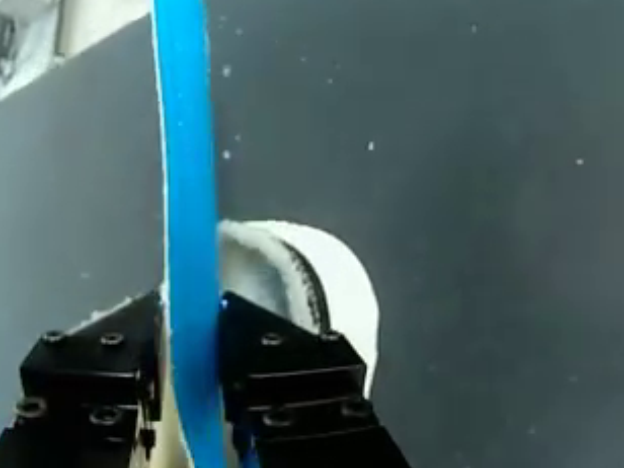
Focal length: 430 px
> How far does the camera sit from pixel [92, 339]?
approx. 8.2 centimetres
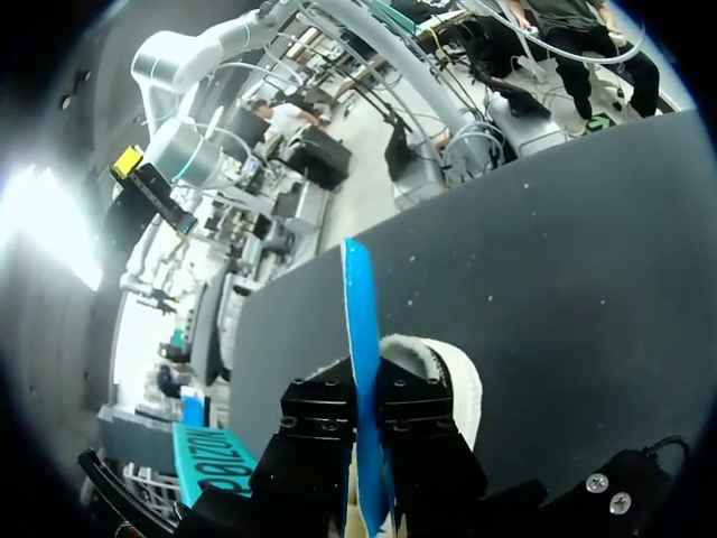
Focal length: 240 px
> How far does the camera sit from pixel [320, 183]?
approx. 206.0 centimetres
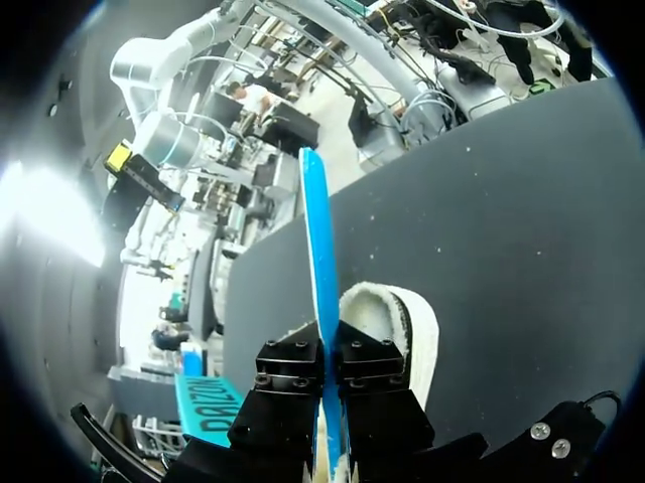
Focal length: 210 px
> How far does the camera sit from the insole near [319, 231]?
approx. 9.4 centimetres
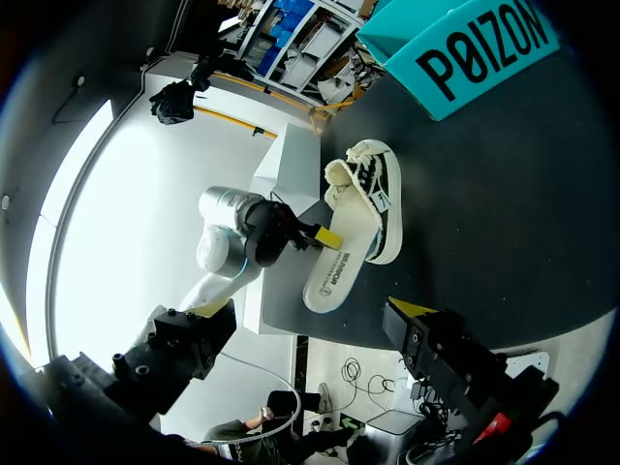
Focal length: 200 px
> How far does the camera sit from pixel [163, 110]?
approx. 104.8 centimetres
